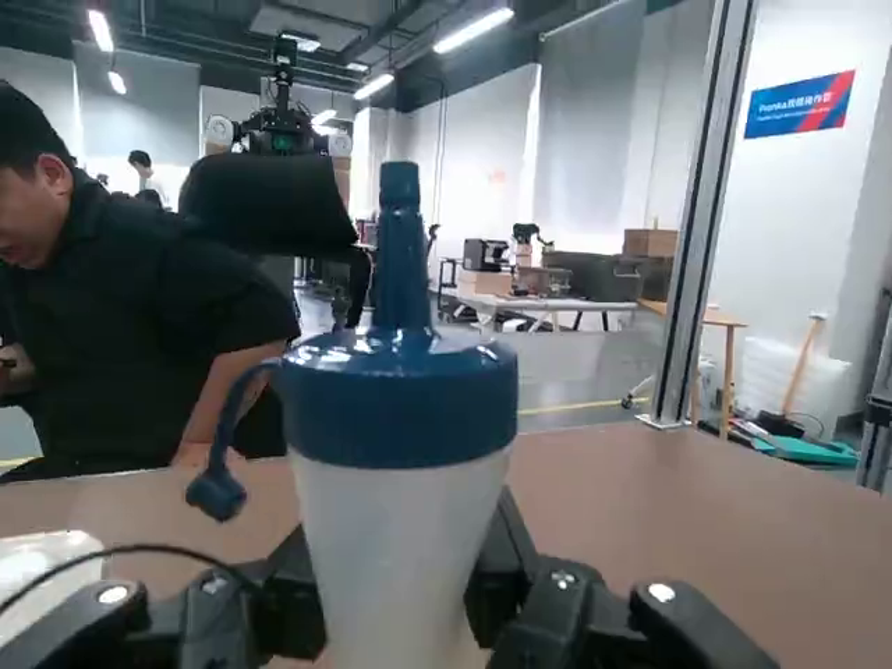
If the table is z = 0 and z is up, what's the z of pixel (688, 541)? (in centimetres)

0.0

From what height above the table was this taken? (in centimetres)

24.6

